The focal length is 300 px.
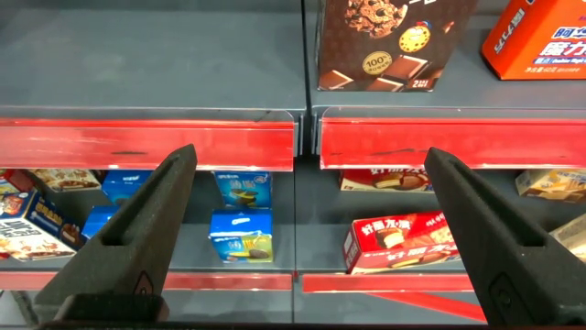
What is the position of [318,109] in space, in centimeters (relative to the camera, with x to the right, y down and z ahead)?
(2.0, -4.1, 22.1)

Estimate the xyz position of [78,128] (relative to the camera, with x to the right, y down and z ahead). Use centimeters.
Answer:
(-15.7, -2.6, 21.8)

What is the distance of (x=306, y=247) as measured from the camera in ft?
1.942

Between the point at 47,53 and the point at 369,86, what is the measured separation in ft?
0.917

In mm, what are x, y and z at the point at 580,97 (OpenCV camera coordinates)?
(219, -51, 224)

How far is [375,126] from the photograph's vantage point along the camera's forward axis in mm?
218

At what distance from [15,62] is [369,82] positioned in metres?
0.297

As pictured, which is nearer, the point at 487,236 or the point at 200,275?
the point at 487,236

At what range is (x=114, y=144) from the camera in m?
0.226

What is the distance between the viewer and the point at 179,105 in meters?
0.223

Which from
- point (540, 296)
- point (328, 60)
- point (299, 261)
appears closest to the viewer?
point (540, 296)

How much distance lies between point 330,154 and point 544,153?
0.166 meters

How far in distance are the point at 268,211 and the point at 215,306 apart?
10.19 inches

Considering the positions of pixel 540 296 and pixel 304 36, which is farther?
pixel 304 36

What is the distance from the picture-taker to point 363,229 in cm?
49.4

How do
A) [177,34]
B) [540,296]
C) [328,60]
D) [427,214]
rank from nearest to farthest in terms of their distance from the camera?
[540,296] < [328,60] < [177,34] < [427,214]

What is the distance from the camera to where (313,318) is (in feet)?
1.954

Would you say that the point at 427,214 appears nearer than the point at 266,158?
No

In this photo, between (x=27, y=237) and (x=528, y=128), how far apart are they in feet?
2.299

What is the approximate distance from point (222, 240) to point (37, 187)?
17.86 inches

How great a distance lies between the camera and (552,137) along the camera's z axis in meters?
0.221

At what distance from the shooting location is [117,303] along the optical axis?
6.1 cm

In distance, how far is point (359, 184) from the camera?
640mm
